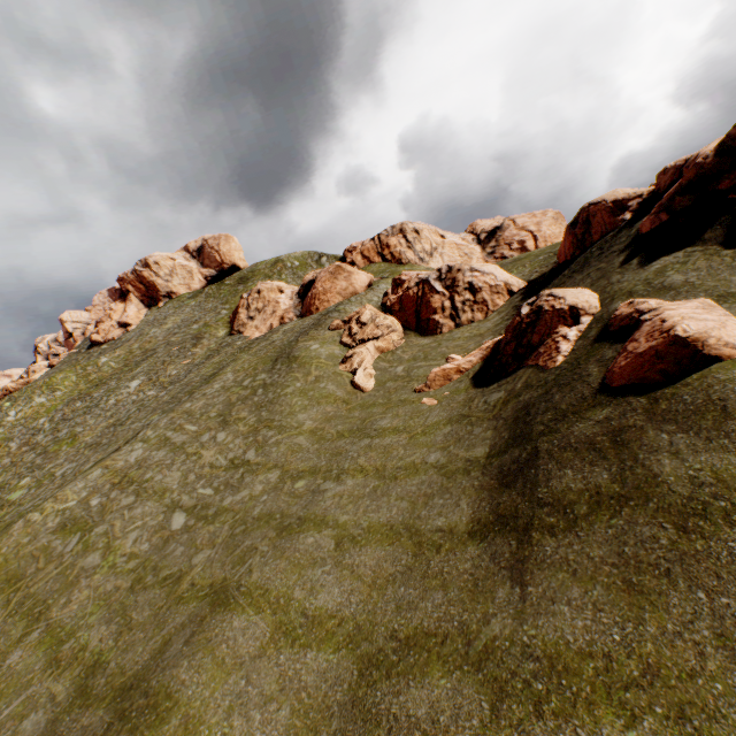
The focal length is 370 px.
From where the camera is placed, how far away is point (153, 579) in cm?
1483

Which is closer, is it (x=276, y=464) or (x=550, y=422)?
(x=550, y=422)

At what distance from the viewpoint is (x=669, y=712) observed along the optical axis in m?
5.23

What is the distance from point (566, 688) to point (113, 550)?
19623mm

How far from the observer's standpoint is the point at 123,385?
44.9 m

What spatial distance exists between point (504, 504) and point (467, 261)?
176 feet

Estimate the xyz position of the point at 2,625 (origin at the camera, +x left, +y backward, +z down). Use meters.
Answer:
(15.18, -15.30, 10.68)

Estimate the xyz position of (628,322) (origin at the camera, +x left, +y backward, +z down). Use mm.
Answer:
(-8649, -12219, -1508)

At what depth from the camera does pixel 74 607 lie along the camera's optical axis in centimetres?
1505

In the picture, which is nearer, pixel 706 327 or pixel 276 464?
pixel 706 327

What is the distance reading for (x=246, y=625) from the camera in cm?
1034

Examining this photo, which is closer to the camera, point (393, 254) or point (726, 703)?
point (726, 703)

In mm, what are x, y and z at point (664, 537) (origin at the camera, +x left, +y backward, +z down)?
(-5535, -6879, 3171)

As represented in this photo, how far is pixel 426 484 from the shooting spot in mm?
13086

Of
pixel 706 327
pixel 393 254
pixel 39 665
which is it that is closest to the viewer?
pixel 706 327

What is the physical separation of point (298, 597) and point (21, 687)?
34.1 ft

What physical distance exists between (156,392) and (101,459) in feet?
46.7

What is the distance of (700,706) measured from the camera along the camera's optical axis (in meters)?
5.16

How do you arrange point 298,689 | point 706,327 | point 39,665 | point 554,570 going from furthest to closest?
point 39,665, point 706,327, point 298,689, point 554,570

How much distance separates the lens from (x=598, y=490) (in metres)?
8.37

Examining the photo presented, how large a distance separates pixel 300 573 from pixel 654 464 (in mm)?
10047

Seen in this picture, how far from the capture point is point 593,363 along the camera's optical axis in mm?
12188

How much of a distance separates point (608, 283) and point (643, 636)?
14.3 meters
